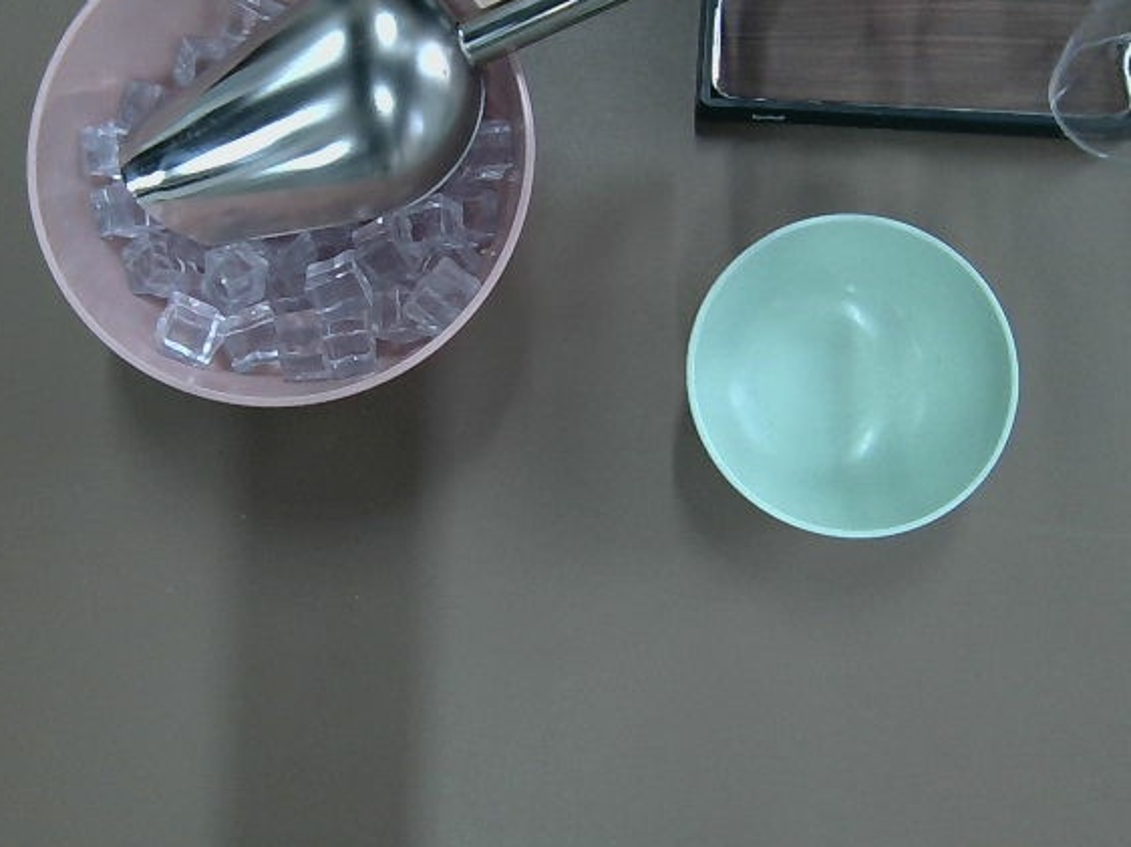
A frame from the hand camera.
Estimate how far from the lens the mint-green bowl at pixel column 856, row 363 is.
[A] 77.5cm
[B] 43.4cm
B
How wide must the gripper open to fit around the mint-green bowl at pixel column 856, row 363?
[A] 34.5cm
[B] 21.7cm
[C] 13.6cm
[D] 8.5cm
C
